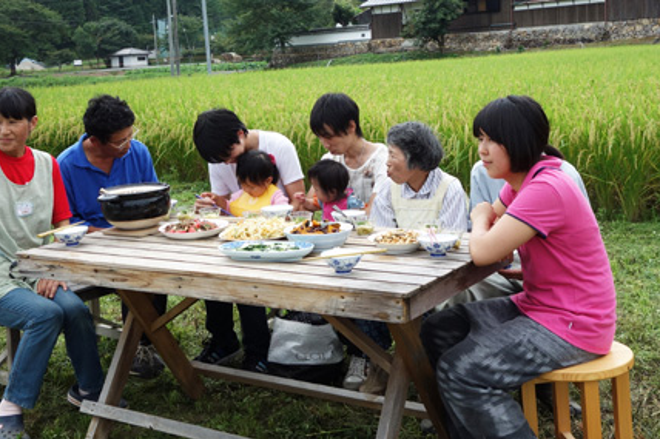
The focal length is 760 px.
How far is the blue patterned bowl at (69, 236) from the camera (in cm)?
269.7
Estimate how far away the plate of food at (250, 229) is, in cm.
270.5
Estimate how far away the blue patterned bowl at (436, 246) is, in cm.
233.8
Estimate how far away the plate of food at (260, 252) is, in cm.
239.6
